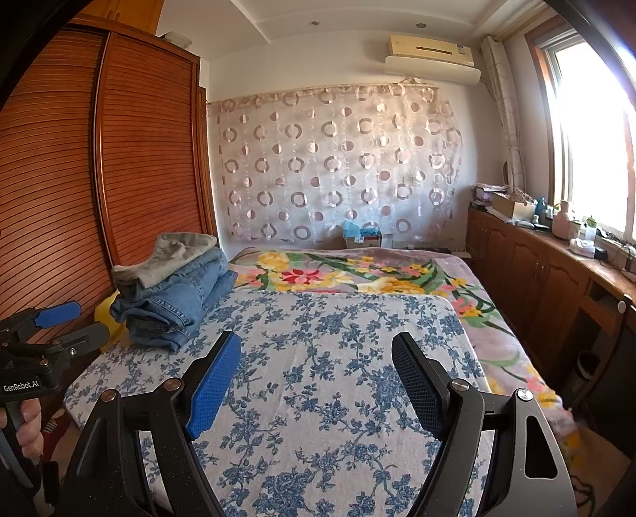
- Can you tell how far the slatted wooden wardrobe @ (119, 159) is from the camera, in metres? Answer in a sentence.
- The estimated depth of the slatted wooden wardrobe @ (119, 159) from the camera is 0.680 m.
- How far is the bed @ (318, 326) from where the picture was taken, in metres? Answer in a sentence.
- Seen from the camera, the bed @ (318, 326) lies at a depth of 0.470 m.
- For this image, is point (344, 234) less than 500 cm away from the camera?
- yes
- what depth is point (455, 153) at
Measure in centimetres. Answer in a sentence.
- Point (455, 153) sits 170.9 cm from the camera.
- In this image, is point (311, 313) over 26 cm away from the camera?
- yes
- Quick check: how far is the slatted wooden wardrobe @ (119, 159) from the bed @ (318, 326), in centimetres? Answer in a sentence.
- The actual distance between the slatted wooden wardrobe @ (119, 159) and the bed @ (318, 326) is close to 97.9 cm.
